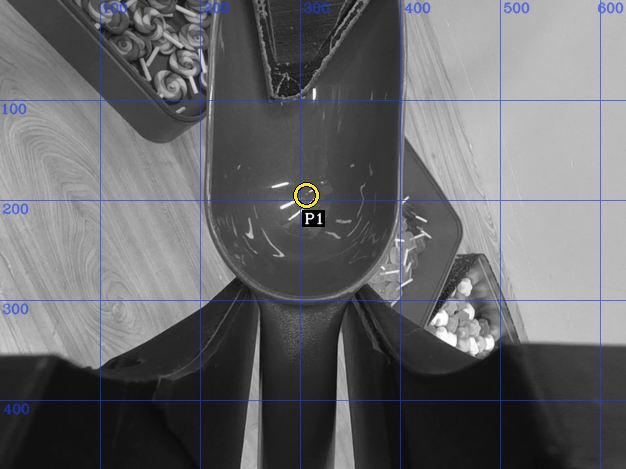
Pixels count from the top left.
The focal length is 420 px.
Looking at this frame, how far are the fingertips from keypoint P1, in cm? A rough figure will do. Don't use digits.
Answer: four centimetres
